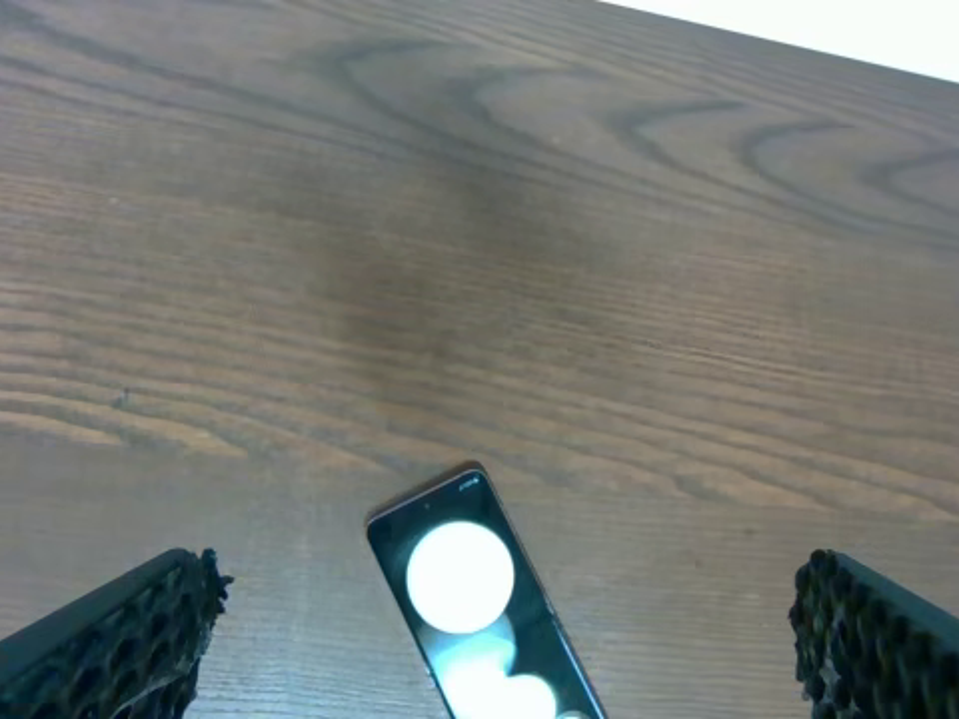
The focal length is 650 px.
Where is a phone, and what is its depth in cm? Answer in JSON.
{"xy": [488, 632], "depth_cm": 33.5}
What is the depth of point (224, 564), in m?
0.32
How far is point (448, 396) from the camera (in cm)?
37.1
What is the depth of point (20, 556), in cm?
30.8
